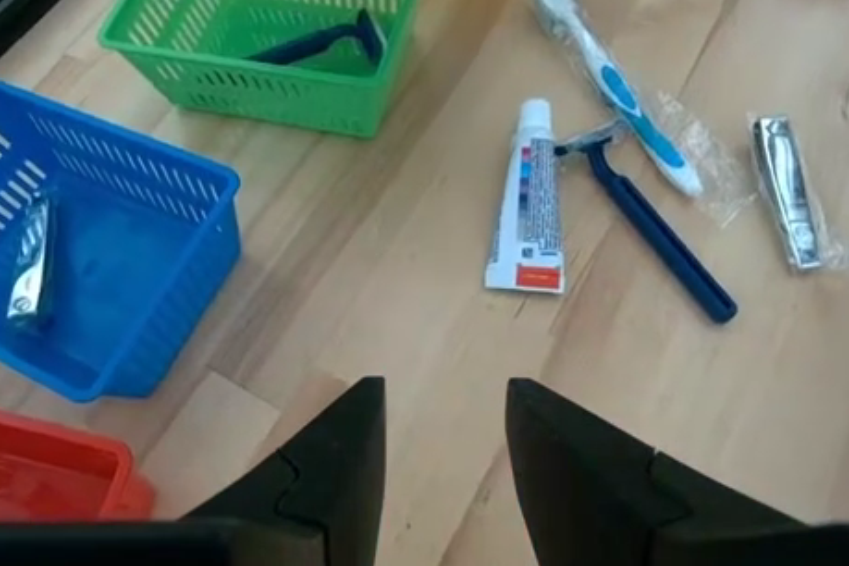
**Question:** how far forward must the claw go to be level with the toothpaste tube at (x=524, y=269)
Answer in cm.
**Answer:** 17.6

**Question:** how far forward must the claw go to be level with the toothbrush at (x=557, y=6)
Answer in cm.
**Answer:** 27.8

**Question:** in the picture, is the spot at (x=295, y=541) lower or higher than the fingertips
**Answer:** lower

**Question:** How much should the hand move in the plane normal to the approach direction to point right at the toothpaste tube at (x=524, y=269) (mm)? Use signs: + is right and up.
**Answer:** [+50, -25]

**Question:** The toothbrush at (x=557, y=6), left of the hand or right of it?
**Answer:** right

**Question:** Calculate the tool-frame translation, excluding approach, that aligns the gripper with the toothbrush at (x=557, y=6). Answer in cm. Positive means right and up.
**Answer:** [+8.1, +9.9]

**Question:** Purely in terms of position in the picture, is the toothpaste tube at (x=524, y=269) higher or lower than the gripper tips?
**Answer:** higher

